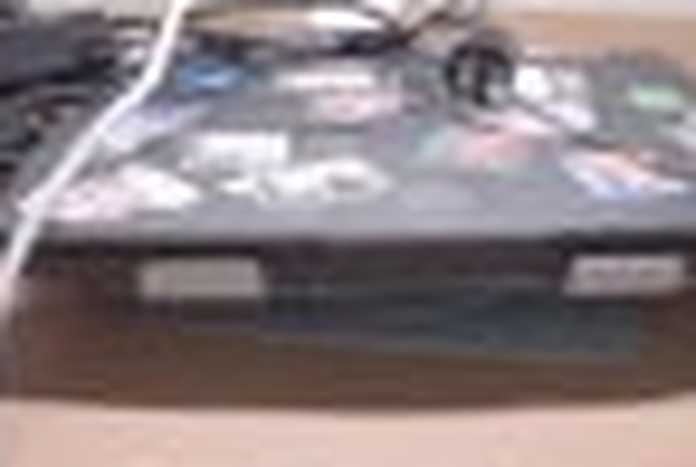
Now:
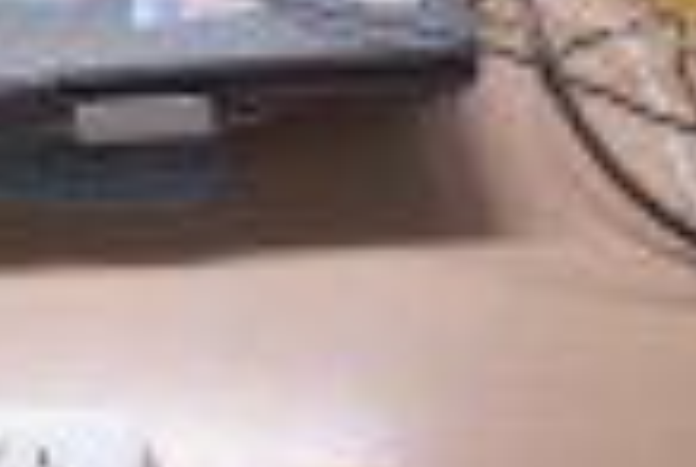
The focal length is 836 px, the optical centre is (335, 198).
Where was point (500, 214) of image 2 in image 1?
out of view
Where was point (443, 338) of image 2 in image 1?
out of view
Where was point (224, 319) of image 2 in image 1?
out of view
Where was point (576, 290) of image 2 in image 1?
out of view
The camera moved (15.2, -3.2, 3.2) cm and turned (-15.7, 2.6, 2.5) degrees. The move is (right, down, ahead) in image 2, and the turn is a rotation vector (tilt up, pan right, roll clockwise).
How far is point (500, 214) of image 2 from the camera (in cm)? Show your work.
Match in image 1: out of view, so can't triangulate
Depth ≈ 28.7 cm
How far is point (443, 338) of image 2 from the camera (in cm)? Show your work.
Match in image 1: out of view, so can't triangulate
Depth ≈ 24.5 cm
